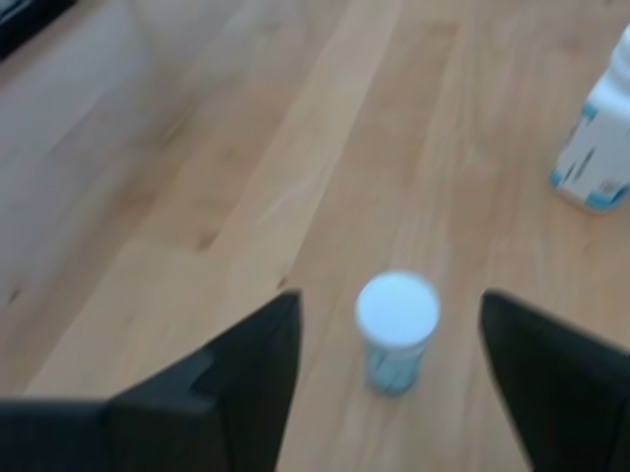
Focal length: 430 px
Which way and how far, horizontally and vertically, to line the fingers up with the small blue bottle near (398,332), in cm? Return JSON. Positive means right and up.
{"right_cm": 0.5, "up_cm": -1.6}

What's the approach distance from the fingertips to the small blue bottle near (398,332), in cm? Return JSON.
{"value_cm": 1.8}

